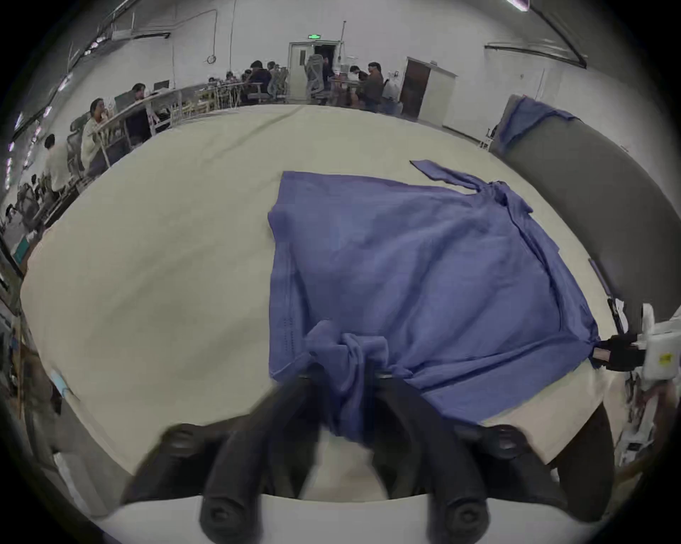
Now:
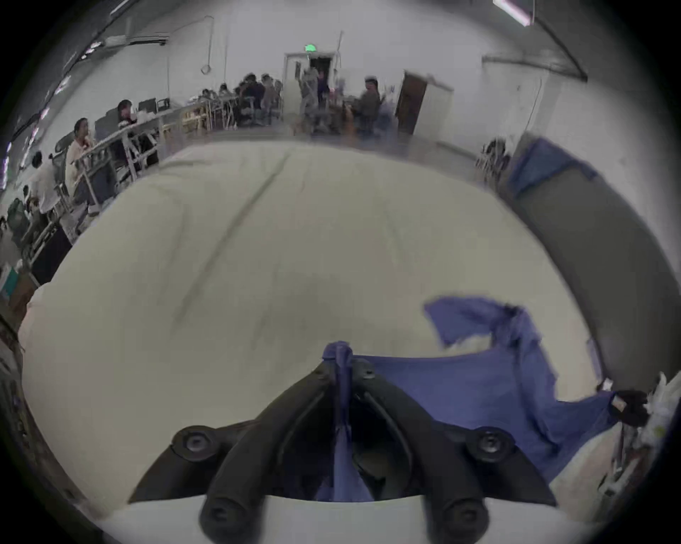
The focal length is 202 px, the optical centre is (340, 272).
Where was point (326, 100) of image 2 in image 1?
[331, 83]
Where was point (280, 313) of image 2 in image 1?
[297, 154]
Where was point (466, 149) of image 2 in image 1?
[472, 133]
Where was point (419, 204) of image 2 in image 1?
[412, 134]
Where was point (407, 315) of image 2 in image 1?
[399, 166]
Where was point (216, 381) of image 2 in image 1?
[238, 180]
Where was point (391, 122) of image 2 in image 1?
[396, 105]
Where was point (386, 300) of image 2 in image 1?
[381, 157]
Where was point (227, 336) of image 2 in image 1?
[253, 163]
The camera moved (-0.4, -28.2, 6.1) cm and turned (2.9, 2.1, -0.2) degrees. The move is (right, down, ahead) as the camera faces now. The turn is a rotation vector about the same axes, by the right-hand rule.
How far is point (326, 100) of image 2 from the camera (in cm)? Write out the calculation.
In image 1: (331, 83)
Lens distortion: too large to triangulate
Depth by eye ~ 255.9 cm
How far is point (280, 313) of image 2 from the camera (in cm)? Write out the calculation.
In image 1: (297, 154)
Lens distortion: too large to triangulate
Depth by eye ~ 30.0 cm
